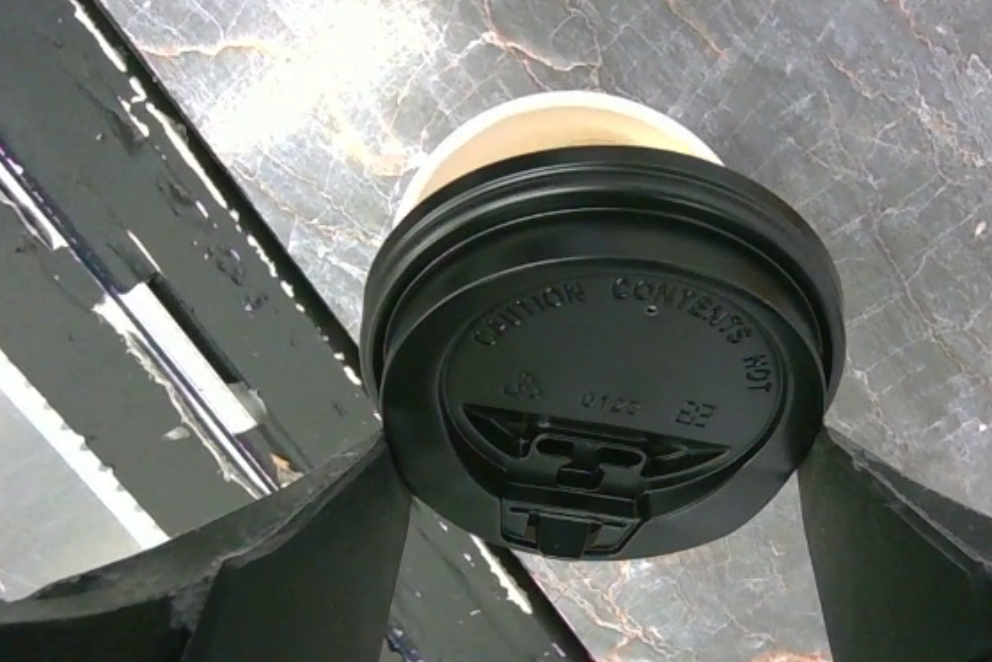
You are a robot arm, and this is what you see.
[request] The black lid near (604, 313): how wide?
[reply] roughly 7.9 cm
[request] Checking: how far is the black lid near (604, 313) from my camera right now?
[reply] roughly 11.5 cm
